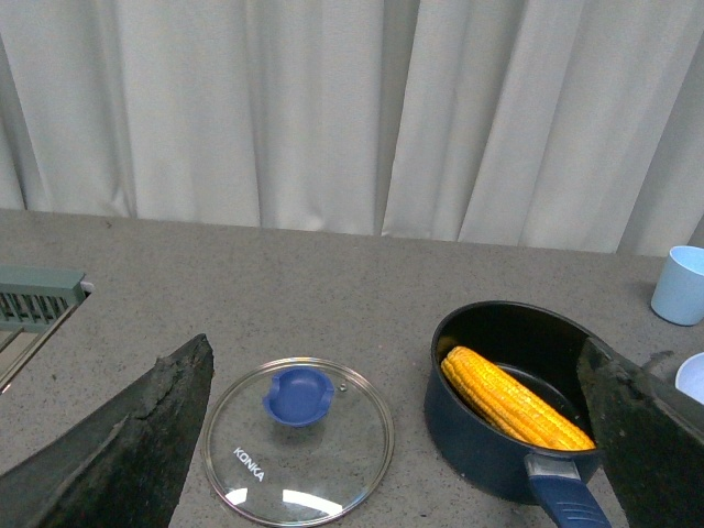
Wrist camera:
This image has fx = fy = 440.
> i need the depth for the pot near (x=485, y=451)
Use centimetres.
Around 33.7 cm.
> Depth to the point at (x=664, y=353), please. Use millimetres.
Roughly 511 mm from the viewpoint.
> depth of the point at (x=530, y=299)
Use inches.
The camera is 23.7 in from the point at (x=530, y=299).
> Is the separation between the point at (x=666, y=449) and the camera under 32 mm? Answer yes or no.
no
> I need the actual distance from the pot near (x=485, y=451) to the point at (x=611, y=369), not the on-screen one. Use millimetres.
Looks like 282 mm.
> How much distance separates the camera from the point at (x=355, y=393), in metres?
It's roughly 0.446 m from the lens.
